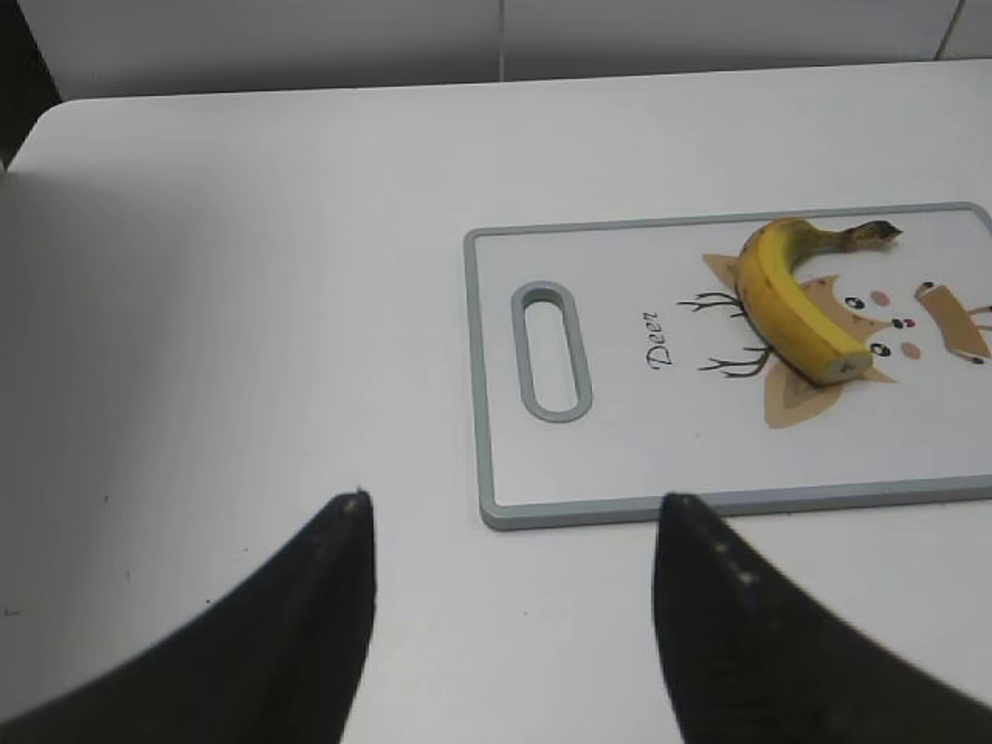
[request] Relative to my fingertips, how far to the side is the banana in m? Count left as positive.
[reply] -0.163
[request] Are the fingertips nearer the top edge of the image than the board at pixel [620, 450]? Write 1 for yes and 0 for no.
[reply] 0
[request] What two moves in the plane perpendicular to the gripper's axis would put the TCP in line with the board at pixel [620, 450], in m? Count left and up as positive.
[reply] -0.062, -0.124
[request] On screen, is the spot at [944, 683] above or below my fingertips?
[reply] below
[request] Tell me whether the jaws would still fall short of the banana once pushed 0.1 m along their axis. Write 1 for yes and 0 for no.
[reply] 1
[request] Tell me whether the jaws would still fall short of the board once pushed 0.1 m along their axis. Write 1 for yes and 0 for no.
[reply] 1
